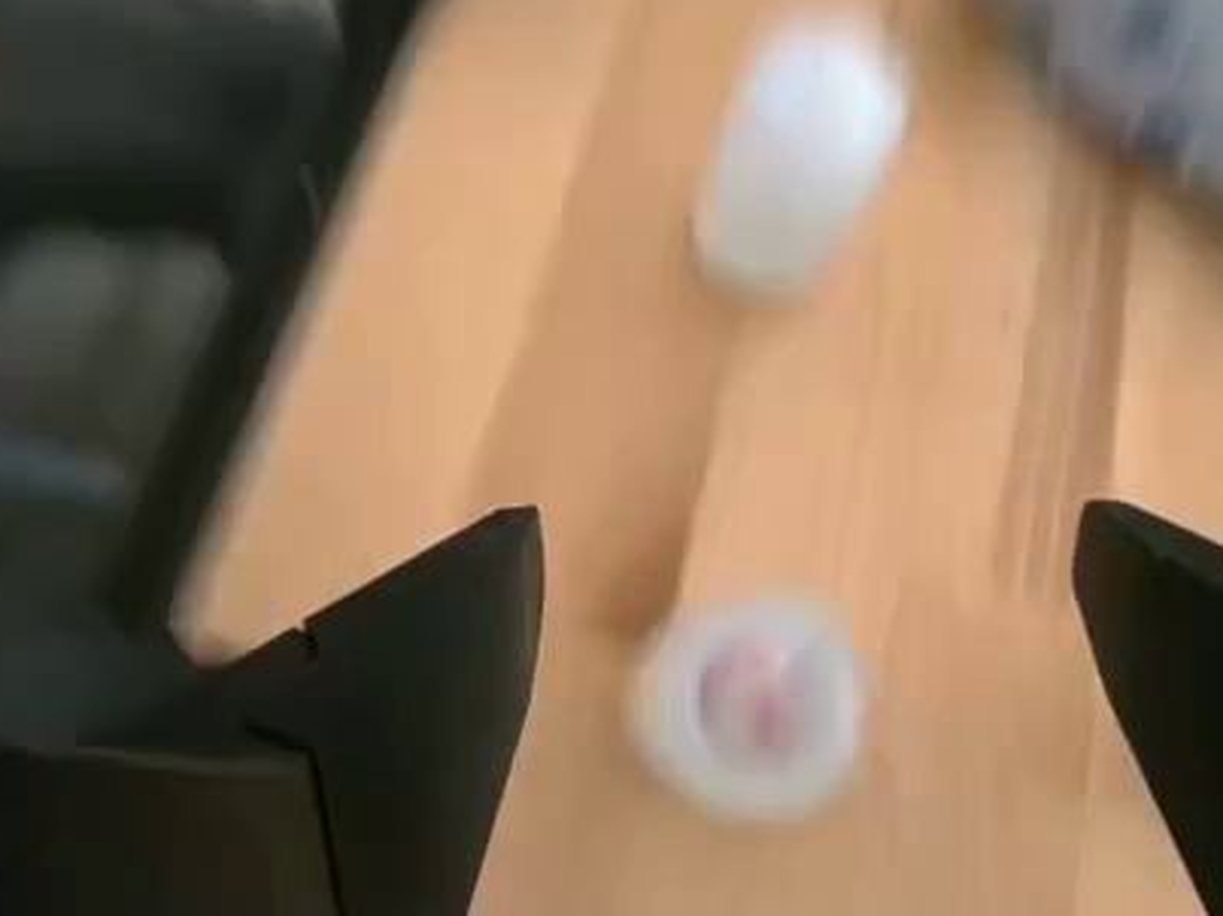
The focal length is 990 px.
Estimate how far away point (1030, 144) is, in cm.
25.9
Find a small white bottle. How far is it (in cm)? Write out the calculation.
Position in the image: (817, 122)
Opposite edges: (729, 123), (876, 190)
Span in the image = √((876 − 729)² + (190 − 123)²) = 162 px
Real span ≈ 3.1 cm
Depth = focal length × real span / span in the image = 990 × 3.1 / 162 = 18.9 cm
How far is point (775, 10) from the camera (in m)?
0.26
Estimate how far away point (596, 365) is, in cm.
22.0
